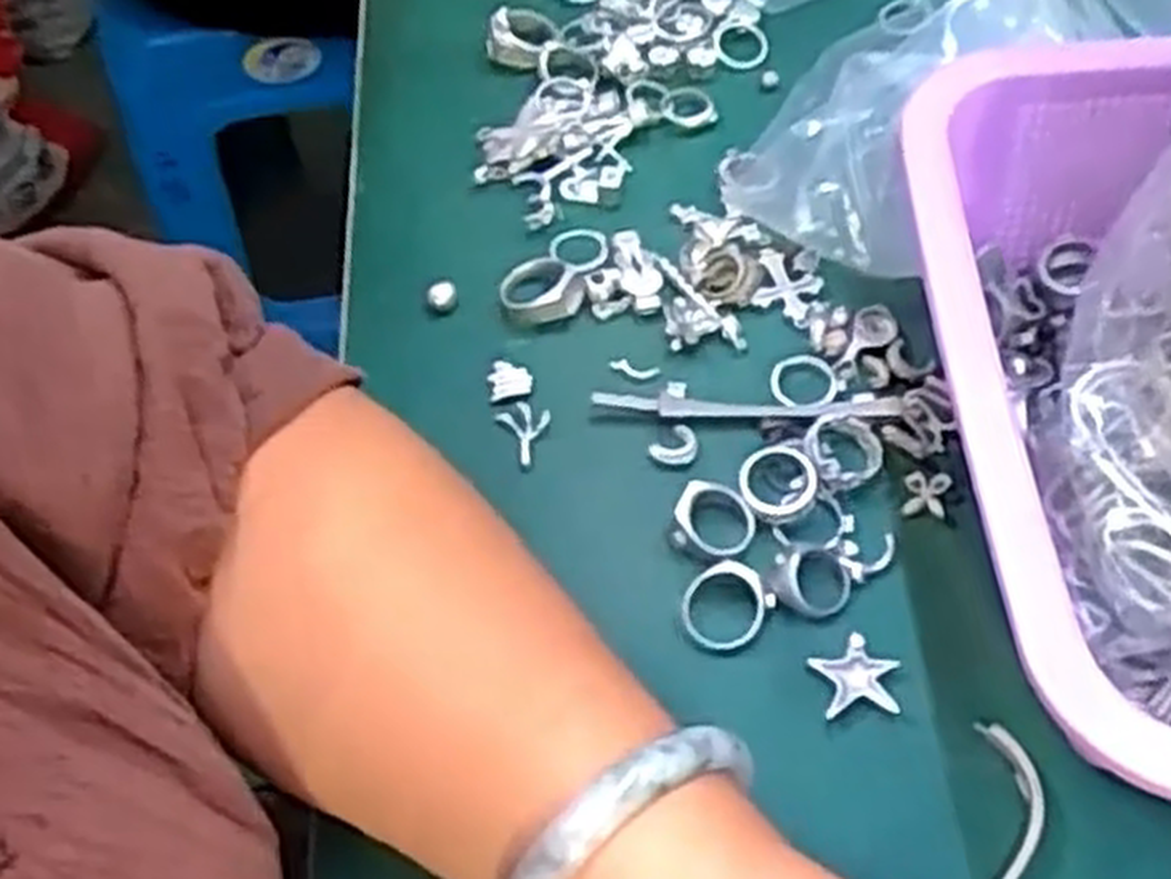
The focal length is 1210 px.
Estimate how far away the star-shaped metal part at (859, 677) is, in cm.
33.6
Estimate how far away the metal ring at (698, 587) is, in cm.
34.8
